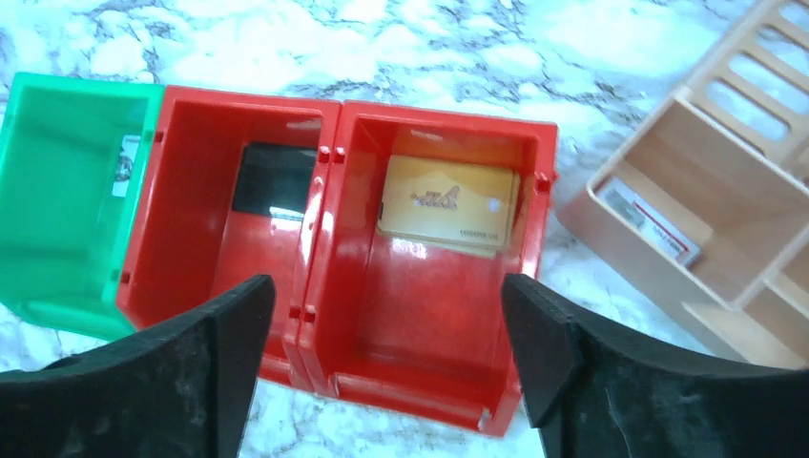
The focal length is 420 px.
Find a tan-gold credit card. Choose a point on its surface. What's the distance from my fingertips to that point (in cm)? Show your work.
Where the fingertips would meet: pixel (388, 282), depth ≈ 14.9 cm
Tan-gold credit card: pixel (447, 199), depth ≈ 28.7 cm
Ahead = object depth − fingertip depth = 28.7 − 14.9 = 13.8 cm
Right of the fingertips ≈ 3.5 cm
Down from the fingertips ≈ -4.0 cm
Straight-line distance = √(ahead² + right² + down²) = √(13.8² + 3.5² + (-4.0)²) = 14.8 cm
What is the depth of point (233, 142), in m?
0.31
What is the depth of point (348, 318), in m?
0.27
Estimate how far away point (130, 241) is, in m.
0.25
